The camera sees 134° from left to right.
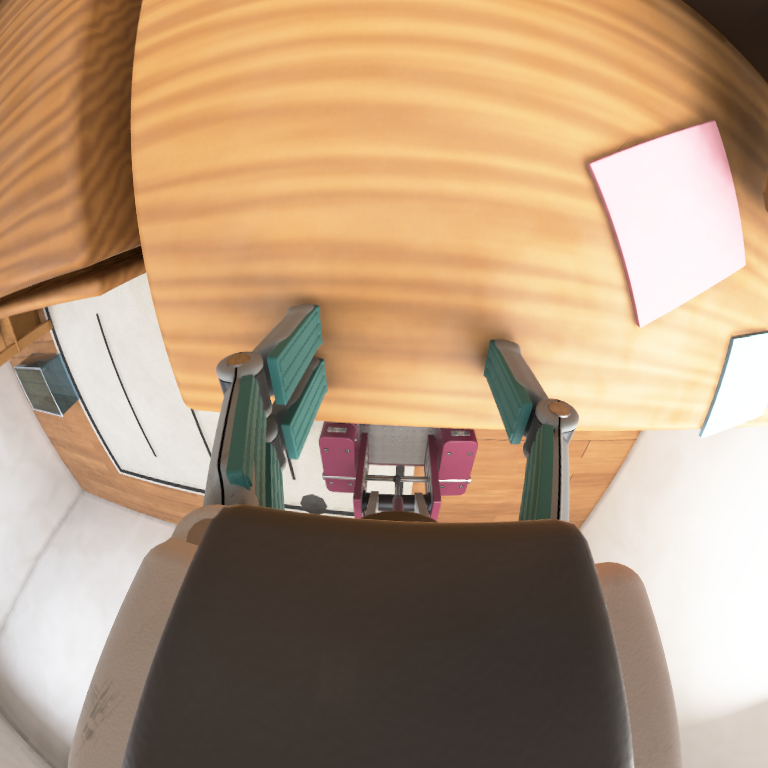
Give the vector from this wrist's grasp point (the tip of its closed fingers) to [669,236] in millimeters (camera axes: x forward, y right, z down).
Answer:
(-36, 119, -60)

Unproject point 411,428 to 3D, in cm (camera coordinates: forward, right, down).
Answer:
(121.5, 10.2, 16.6)

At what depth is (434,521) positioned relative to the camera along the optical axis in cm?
2.6

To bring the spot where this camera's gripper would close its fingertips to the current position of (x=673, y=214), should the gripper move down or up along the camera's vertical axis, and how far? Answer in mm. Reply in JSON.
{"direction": "up", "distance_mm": 69}

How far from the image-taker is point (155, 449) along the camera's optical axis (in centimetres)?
181.2

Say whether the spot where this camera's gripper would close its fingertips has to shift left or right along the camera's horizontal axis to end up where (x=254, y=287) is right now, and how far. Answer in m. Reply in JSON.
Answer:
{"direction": "left", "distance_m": 0.065}

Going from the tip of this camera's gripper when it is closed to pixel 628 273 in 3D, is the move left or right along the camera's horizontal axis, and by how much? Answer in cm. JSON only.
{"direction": "right", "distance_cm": 9.8}

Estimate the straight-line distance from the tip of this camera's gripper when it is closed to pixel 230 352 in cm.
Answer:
8.7

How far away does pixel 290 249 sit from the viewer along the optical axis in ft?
0.40

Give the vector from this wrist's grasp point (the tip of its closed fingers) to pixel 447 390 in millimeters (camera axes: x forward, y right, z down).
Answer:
(22, 22, 9)

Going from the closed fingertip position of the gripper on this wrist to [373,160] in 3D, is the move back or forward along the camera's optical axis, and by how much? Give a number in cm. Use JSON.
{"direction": "back", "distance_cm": 3.1}

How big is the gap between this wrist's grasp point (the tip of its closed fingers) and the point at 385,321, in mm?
23

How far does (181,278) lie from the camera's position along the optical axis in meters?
0.13

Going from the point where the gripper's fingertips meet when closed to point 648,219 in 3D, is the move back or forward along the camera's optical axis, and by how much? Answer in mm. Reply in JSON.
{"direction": "back", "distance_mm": 37}

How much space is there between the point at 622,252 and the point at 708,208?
6.2 cm

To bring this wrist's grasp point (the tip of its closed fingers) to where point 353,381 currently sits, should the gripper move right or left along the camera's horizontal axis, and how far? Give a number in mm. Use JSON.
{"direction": "left", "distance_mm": 23}

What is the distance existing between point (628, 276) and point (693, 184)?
61 millimetres

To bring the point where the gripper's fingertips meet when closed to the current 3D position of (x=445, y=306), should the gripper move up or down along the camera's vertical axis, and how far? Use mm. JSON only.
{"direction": "up", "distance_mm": 26}

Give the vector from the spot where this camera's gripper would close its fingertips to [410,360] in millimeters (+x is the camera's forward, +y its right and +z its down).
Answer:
(15, 4, -5)

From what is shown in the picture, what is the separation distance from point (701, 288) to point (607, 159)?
85 mm
